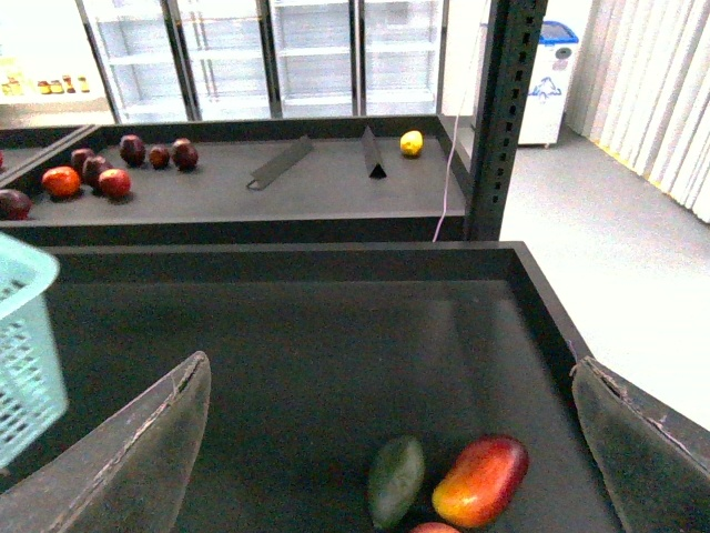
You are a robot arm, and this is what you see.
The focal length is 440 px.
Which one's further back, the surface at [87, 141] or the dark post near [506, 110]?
The surface at [87, 141].
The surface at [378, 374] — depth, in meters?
Approx. 0.636 m.
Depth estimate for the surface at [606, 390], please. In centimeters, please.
Approx. 8.8 cm.
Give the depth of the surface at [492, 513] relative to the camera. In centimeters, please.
Approx. 43.7 cm.
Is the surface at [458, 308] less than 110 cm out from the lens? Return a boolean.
True
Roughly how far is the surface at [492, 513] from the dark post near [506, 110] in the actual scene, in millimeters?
Approx. 554 mm.
